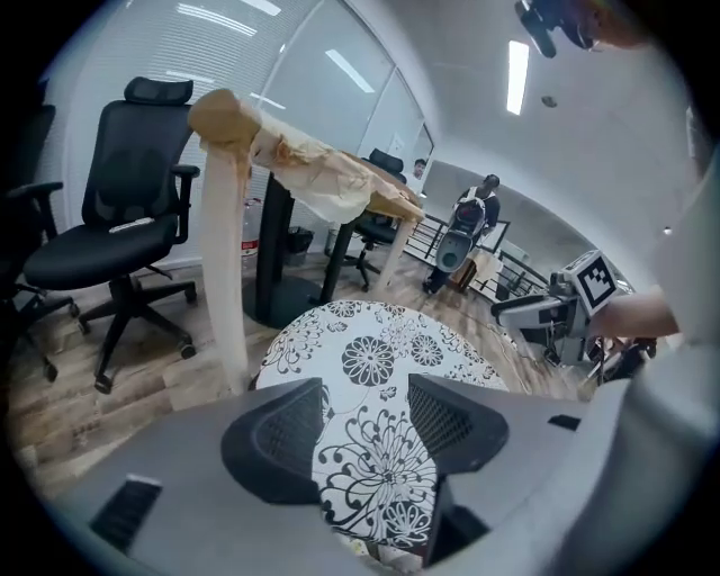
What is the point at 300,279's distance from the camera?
123.5cm

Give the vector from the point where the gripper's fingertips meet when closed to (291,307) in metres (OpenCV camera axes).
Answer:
(-0.409, 0.048, 0.829)

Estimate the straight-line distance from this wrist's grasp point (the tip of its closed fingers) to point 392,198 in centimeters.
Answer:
26.5

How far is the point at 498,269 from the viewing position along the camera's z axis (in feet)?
6.761

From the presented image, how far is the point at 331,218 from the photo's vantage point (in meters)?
0.201

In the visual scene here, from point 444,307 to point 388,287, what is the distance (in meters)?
0.706

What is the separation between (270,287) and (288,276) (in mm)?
516

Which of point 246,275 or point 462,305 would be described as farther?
point 462,305

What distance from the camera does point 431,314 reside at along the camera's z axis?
5.026 feet

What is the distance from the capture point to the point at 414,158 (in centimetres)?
236.3

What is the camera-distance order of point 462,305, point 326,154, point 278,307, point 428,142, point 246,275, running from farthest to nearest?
point 428,142, point 462,305, point 246,275, point 278,307, point 326,154

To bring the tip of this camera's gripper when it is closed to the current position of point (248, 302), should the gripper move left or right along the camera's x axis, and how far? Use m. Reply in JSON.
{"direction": "left", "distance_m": 0.632}

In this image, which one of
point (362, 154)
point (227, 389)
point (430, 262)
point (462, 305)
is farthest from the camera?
point (430, 262)

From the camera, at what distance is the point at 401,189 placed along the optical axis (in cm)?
42.3

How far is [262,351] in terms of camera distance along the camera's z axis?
2.172 feet

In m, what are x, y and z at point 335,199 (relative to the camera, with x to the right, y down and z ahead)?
(-0.032, -0.113, 0.196)

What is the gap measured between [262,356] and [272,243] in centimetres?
47.6

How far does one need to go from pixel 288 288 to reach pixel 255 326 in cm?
39.2

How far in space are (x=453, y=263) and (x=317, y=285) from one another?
56.63 inches

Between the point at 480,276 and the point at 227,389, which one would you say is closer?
the point at 227,389

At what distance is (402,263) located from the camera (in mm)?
2724

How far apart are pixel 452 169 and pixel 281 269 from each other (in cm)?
372.2

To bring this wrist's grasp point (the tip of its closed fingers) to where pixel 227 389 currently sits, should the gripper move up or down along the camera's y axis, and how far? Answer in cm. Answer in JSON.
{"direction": "down", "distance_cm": 30.4}

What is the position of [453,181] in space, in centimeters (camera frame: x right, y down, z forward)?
(199.8, -235.2, 304.6)

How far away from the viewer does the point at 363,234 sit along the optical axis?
1232 millimetres

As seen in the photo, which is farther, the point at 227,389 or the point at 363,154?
the point at 363,154

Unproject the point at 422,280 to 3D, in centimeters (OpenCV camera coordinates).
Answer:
(86.7, -13.5, 233.5)
